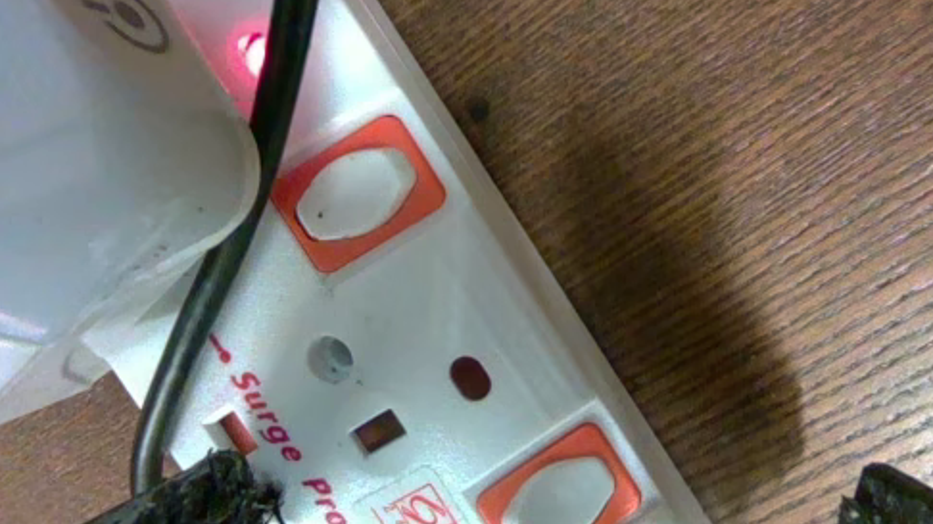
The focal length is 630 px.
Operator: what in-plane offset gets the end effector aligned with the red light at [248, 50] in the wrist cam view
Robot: Roughly 4.4 centimetres to the left and 6.2 centimetres up.
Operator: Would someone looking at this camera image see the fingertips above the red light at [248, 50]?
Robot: No.
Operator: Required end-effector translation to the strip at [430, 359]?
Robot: 1.8 centimetres to the left, 2.0 centimetres up and 0.5 centimetres forward, relative to the hand.
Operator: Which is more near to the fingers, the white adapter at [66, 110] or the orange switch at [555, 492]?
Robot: The orange switch sits closer.
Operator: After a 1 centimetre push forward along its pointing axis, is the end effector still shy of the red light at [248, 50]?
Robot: Yes.
